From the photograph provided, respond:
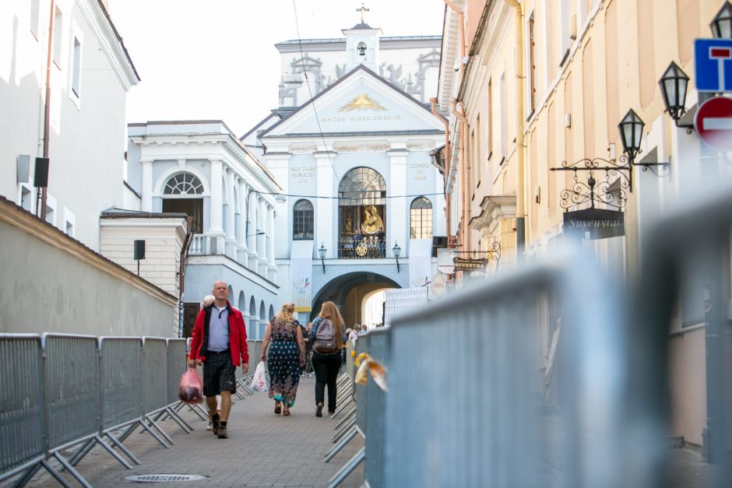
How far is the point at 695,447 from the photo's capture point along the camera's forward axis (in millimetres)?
1283

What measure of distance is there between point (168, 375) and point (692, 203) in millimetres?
11631

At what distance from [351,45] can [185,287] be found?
30.1 metres

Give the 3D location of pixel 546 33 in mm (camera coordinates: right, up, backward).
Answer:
(2622, 3058, -15680)

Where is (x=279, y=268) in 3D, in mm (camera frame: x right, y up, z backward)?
(-4500, -1303, -56375)

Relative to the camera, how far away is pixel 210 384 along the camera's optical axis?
11273 mm

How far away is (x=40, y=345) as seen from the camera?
7012mm

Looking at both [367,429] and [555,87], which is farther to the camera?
[555,87]

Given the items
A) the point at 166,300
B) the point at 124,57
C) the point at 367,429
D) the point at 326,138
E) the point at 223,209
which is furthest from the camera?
the point at 326,138

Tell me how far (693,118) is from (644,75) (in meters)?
1.55

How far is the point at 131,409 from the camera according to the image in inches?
389

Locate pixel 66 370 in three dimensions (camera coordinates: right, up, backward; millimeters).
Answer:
(-2108, -894, -7590)

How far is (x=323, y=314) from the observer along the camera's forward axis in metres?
15.3

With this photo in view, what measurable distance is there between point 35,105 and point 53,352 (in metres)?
15.3

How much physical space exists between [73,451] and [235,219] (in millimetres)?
35938

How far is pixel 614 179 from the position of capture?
11.2m

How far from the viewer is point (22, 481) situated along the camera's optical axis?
21.7ft

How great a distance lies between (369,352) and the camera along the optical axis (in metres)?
5.98

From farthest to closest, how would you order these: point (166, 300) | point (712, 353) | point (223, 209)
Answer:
point (223, 209) → point (166, 300) → point (712, 353)

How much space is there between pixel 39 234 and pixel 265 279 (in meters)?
38.0

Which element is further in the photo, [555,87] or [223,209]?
[223,209]

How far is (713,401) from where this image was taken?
125cm

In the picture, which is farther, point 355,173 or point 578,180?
point 355,173
